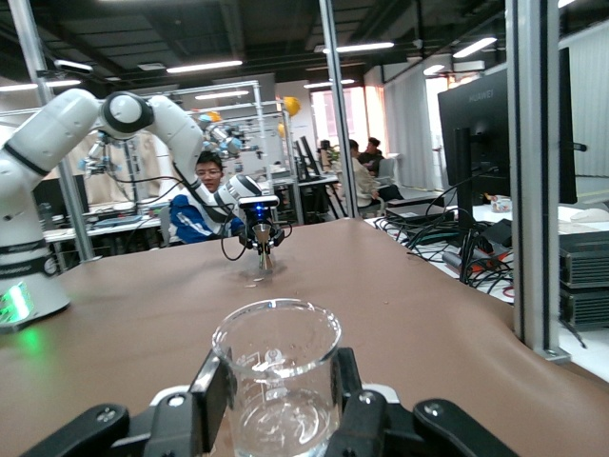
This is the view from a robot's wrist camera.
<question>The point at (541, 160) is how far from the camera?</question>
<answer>0.439 meters</answer>
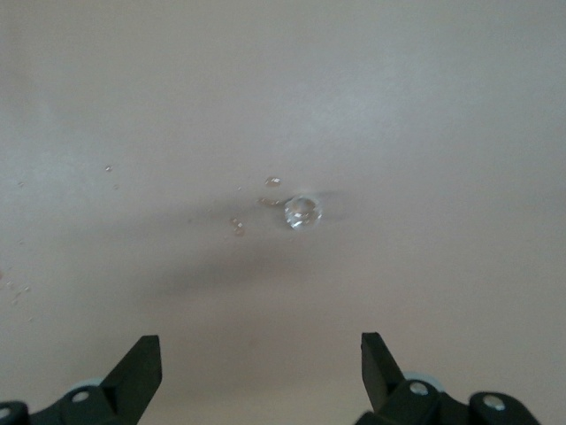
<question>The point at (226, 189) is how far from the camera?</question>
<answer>0.550 meters</answer>
